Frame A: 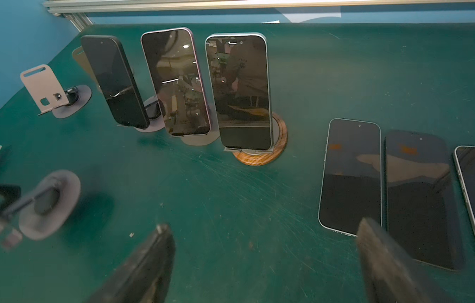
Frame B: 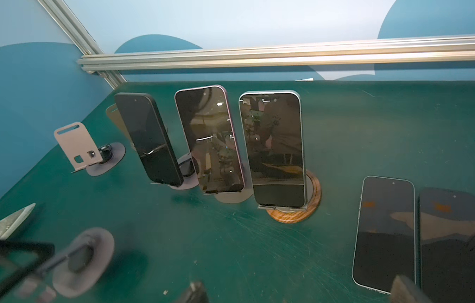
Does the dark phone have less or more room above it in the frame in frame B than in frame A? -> more
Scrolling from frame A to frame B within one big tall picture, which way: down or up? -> up
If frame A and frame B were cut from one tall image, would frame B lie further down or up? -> up
